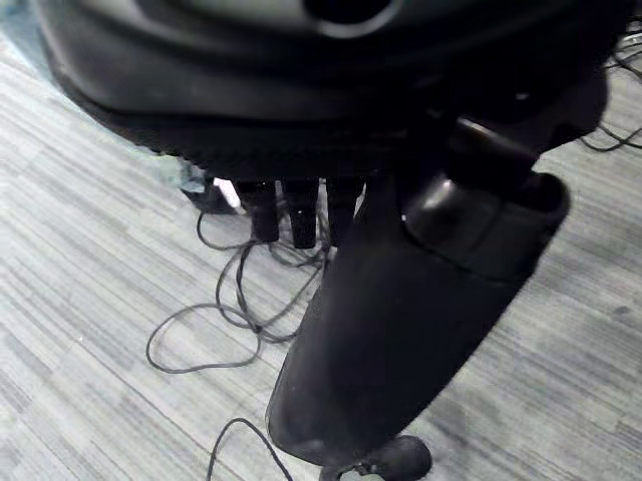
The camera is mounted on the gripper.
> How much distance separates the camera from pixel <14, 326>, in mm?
approx. 734 millimetres
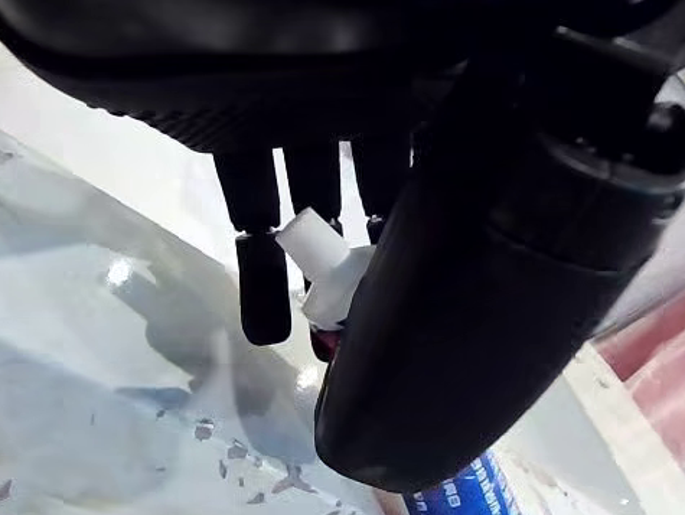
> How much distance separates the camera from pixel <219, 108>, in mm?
approx. 71 millimetres
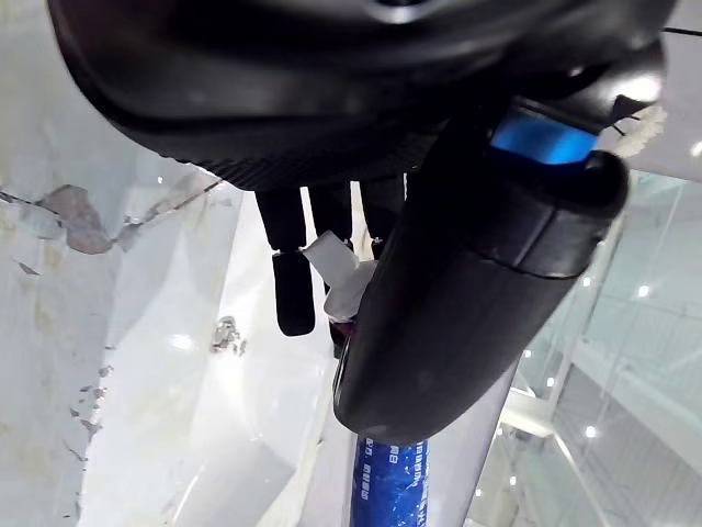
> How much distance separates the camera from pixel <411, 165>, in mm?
approx. 87 millimetres
